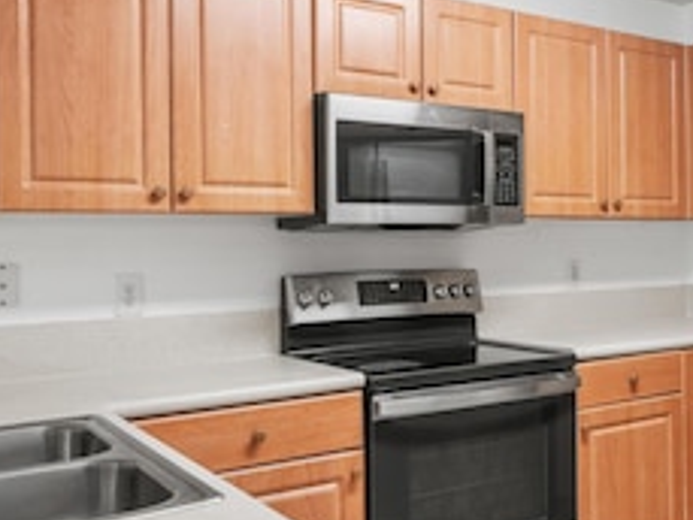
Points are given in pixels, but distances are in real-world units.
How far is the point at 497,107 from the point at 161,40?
3.64 feet

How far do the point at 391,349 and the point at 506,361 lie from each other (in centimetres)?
45

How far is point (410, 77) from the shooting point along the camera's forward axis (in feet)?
9.32

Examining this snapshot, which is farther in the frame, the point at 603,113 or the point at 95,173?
the point at 603,113

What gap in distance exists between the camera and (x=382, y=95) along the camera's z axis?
2810mm

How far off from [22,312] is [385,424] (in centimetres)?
104

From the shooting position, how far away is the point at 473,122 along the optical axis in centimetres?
286

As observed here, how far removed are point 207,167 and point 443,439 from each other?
1.00 m

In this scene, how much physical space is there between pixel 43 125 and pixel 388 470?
1.24m

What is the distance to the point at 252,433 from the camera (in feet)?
7.47

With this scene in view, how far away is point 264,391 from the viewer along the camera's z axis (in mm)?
2308

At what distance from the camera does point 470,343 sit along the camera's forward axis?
310cm

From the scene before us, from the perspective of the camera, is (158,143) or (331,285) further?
(331,285)

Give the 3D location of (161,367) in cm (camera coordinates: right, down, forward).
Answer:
(-50, 31, 276)

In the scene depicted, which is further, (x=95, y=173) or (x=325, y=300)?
(x=325, y=300)

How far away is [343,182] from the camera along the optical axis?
2.67 meters

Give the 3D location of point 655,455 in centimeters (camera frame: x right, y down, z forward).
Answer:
(109, 69, 294)

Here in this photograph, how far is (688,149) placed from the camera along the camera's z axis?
11.2 feet

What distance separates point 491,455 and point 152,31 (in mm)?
1507

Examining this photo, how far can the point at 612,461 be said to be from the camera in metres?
2.86

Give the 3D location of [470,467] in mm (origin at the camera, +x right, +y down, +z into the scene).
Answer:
(375, 603, 2555)
